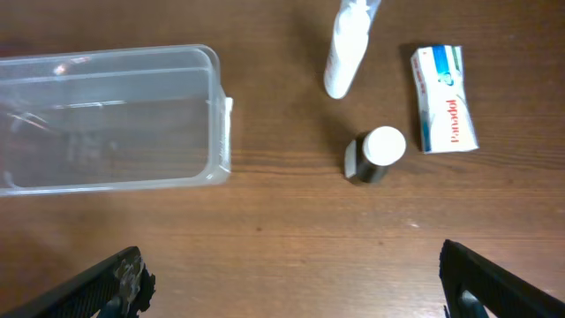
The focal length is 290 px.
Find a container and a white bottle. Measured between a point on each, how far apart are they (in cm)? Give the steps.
Container: at (115, 115), depth ≈ 36.9 cm
White bottle: at (351, 26), depth ≈ 24.5 cm
Difference across the image ≈ 28.1 cm
Depth difference = 36.9 - 24.5 = 12.4 cm
Distance = sqrt(difference across the image^2 + depth difference^2) = sqrt(28.1^2 + 12.4^2) = 30.7 cm
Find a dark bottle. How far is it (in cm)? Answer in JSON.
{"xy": [375, 149], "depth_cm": 23.3}
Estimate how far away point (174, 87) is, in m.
0.34
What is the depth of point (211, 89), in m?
0.26
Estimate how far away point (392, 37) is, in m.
0.37
